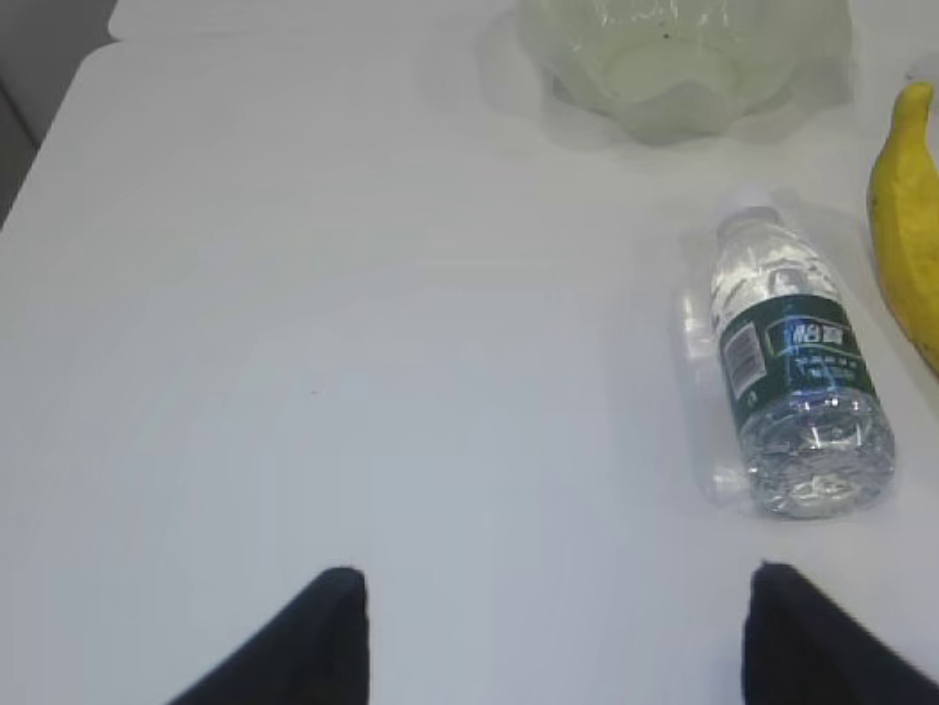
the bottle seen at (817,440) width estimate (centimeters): 6
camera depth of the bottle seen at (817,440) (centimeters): 35
